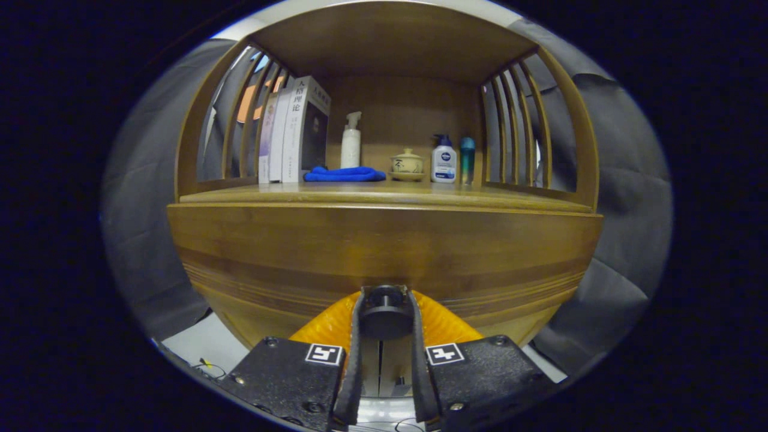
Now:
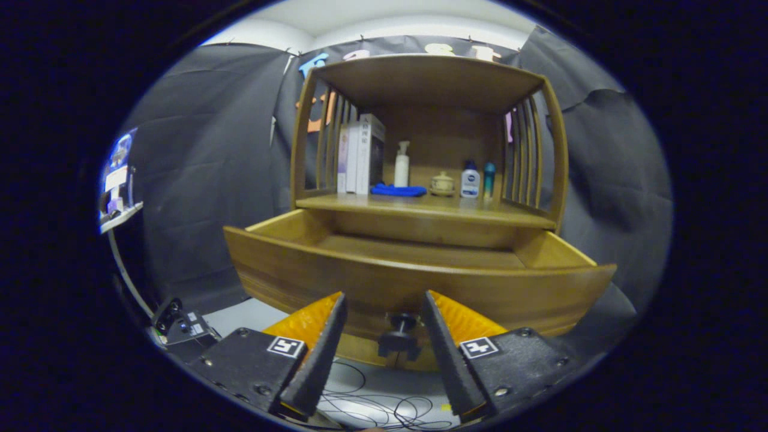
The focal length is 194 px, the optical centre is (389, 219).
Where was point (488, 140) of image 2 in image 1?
[464, 112]
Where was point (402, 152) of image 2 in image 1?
[351, 127]
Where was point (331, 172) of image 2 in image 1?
[254, 156]
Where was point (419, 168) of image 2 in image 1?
[375, 147]
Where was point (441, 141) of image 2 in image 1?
[403, 112]
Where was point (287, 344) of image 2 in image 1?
on the gripper
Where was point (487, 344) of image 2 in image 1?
on the gripper
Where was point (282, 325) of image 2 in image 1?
on the gripper
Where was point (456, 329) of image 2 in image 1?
on the gripper
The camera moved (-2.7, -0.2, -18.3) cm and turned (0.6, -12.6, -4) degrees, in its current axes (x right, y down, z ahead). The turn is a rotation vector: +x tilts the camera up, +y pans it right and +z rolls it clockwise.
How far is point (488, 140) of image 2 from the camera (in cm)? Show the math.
Match in image 1: (464, 112)
Lens distortion: too large to triangulate
Depth by eye ≈ 55.7 cm
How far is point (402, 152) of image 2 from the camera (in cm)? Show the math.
Match in image 1: (351, 127)
Lens distortion: too large to triangulate
Depth by eye ≈ 61.3 cm
